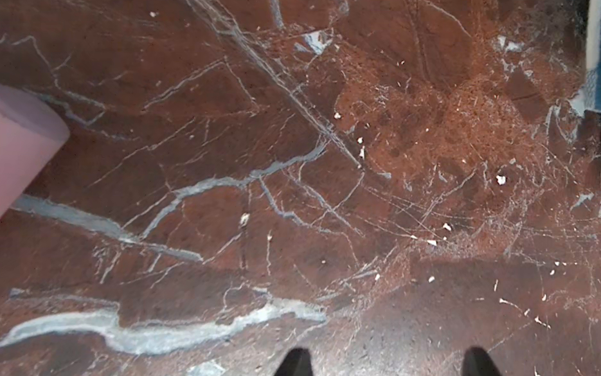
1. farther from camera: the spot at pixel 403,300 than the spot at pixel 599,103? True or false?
true
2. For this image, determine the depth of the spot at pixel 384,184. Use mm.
208mm
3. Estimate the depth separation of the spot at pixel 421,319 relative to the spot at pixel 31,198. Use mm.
46mm
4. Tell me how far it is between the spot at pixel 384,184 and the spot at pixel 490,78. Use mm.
83mm
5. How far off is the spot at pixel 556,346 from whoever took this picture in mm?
246mm
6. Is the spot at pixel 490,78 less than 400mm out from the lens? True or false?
true
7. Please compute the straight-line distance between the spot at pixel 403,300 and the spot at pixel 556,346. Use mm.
111mm
